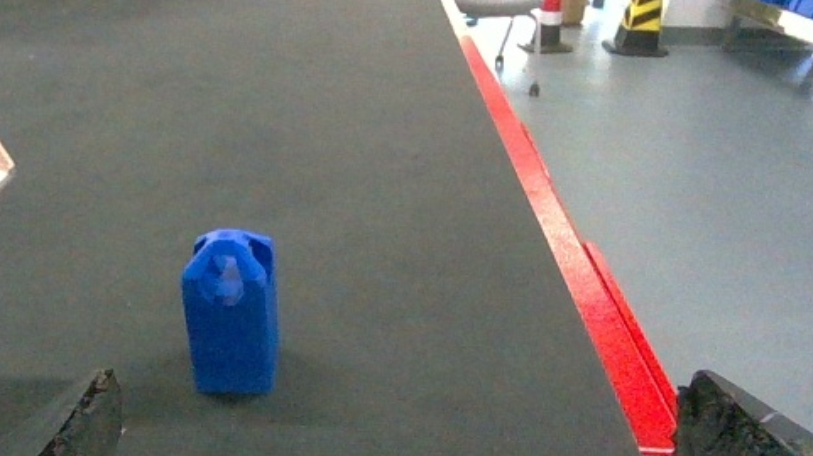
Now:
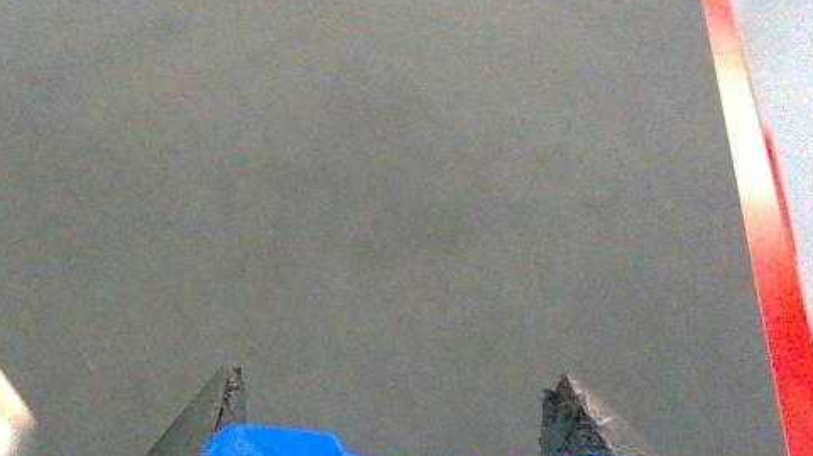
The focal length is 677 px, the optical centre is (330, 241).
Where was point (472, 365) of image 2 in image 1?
[348, 254]
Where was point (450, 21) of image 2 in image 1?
[292, 91]
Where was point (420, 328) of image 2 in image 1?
[308, 242]
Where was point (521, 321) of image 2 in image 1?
[377, 230]
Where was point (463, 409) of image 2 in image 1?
[347, 273]
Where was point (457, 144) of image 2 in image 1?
[312, 153]
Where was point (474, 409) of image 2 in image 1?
[354, 272]
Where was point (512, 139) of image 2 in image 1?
[351, 146]
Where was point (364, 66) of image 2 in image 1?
[234, 122]
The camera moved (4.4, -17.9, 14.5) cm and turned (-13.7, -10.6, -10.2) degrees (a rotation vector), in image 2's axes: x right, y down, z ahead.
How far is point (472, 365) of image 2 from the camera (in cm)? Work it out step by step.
Match in image 1: (348, 254)
Lens distortion: small
With the camera's turn undone = (348, 254) rotated by (13.7, 10.6, 10.2) degrees = (490, 103)
Shift in y = 103 - 365 = -262 px
Pixels from centre = 103 - 241 = -138 px
Depth = (focal length * move down - pixels from centre * move ahead) / shift = (677 * (-17.9) - (-138) * 14.5) / (-262) = (-12118.3 - (-2001)) / (-262) = -10117.3 / (-262) = 38.6 cm
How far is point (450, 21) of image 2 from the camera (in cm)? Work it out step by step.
Match in image 1: (292, 91)
Lens distortion: small
With the camera's turn undone = (292, 91) rotated by (13.7, 10.6, 10.2) degrees = (466, -88)
Shift in y = -88 - 21 = -109 px
Pixels from centre = -88 - 241 = -329 px
Depth = (focal length * move down - pixels from centre * move ahead) / shift = (677 * (-17.9) - (-329) * 14.5) / (-109) = (-12118.3 - (-4770.5)) / (-109) = -7347.8 / (-109) = 67.4 cm
